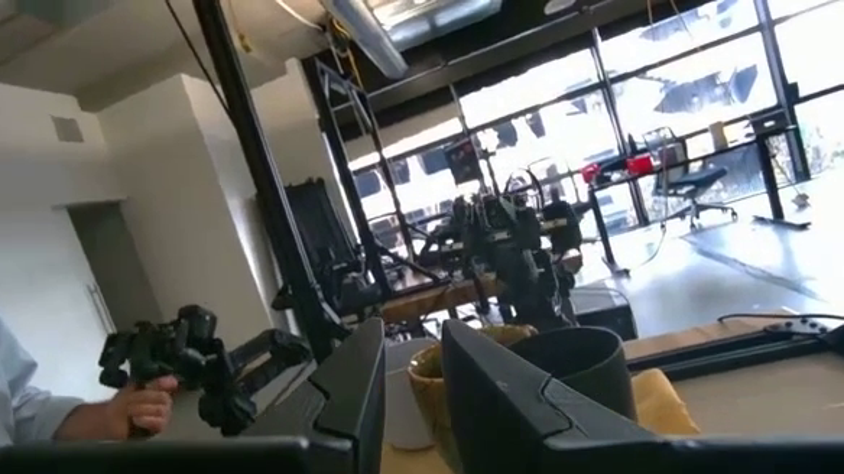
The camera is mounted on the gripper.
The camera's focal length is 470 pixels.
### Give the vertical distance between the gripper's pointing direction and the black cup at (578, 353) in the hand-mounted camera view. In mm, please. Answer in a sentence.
In the gripper's frame, the black cup at (578, 353) sits relative to its pointing line, up or down, at 102 millimeters down.

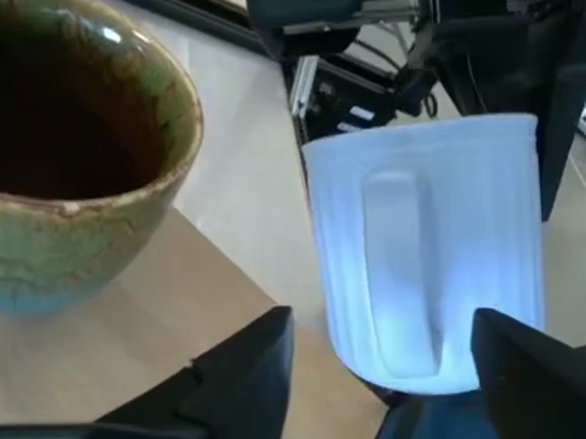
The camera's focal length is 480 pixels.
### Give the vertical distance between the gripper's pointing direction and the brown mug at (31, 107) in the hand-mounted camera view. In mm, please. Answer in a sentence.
In the gripper's frame, the brown mug at (31, 107) sits relative to its pointing line, up or down, at 41 millimeters up.

